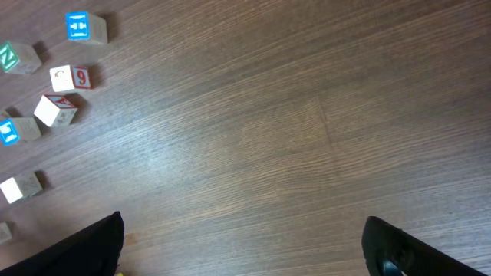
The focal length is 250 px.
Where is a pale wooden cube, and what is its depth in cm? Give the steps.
Position in the image: (19, 58)
Edge pixels: (21, 44), (21, 73)
Span in pixels = 73 − 44 = 29 px
Actual span ≈ 3.8 cm
Depth = focal length × actual span / span in pixels = 250 × 3.8 / 29 = 32.8 cm
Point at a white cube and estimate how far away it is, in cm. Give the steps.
Position in the image: (55, 110)
Edge pixels: (48, 126), (62, 96)
Span in pixels = √((62 − 48)² + (126 − 96)²) = 33 px
Actual span ≈ 4.3 cm
Depth = focal length × actual span / span in pixels = 250 × 4.3 / 33 = 32.6 cm
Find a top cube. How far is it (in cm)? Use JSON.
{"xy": [86, 25], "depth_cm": 28.6}
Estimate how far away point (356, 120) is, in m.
0.270
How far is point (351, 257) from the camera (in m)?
0.292
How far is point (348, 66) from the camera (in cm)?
26.4
